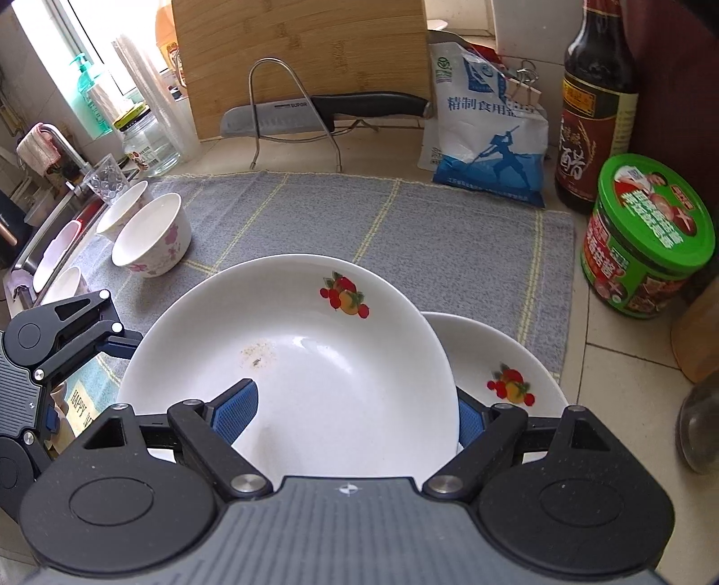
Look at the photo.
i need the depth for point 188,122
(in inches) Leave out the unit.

19.7

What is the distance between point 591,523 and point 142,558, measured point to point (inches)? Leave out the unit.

2.8

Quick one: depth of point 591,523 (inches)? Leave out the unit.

1.4

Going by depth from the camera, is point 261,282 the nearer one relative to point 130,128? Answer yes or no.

yes

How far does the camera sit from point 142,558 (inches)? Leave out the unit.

1.2

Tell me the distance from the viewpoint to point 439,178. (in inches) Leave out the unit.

12.1

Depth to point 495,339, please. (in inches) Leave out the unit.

6.6

